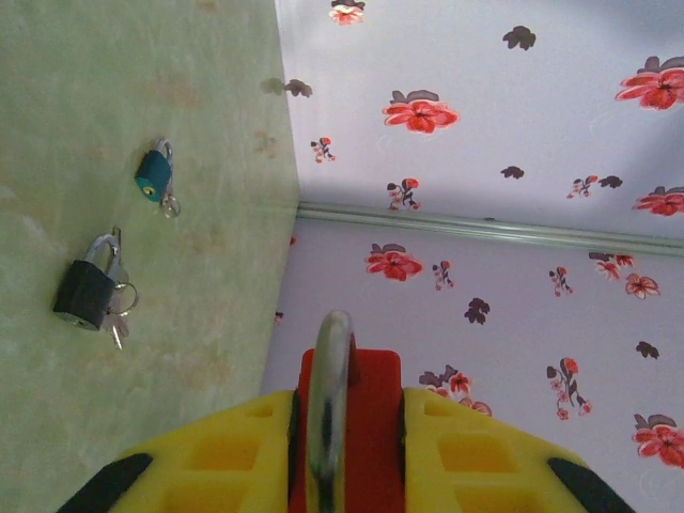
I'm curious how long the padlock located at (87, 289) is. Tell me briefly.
It measures roughly 5 centimetres.
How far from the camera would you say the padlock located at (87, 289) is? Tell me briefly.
It's roughly 21 centimetres from the lens.
